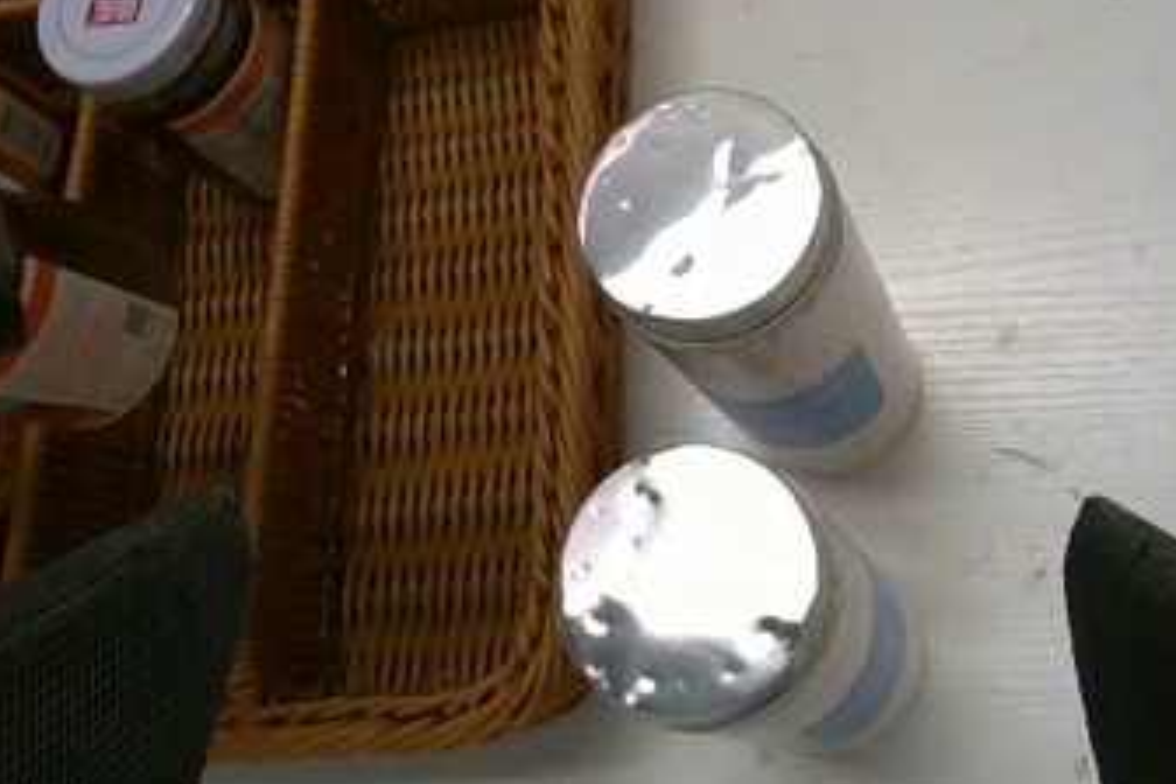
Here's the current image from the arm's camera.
[request] How wide do my fingers need to spread to hold the cylinder at (722,243)? Roughly is fine. Tell me briefly.
[reply] 51 millimeters, roughly.
[request] Which is farther from the spot the photo was taken from, the wicker tray or the cylinder at (722,243)? Answer in a sentence.
[reply] The wicker tray is the more distant one.
